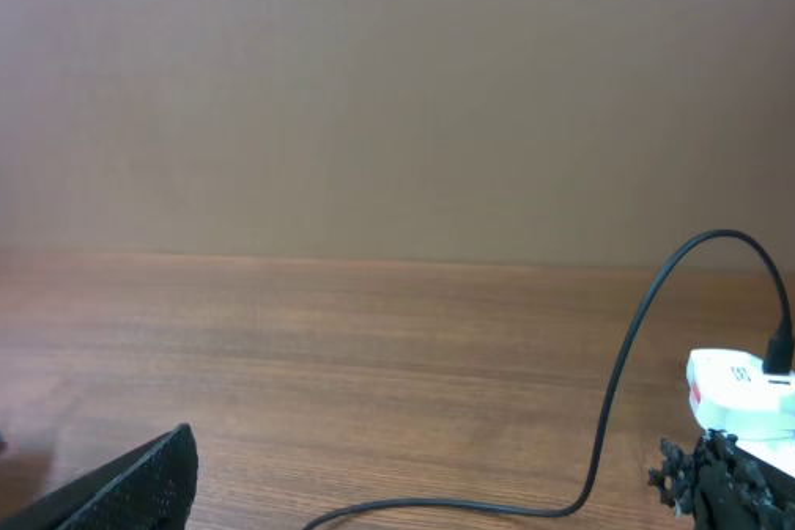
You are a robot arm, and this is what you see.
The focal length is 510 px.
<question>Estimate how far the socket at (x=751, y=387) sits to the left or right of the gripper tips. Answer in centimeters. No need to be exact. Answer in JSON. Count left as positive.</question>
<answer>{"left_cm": -18}</answer>
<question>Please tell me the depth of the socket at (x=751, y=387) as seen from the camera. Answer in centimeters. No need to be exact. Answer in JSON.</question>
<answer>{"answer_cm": 30}</answer>
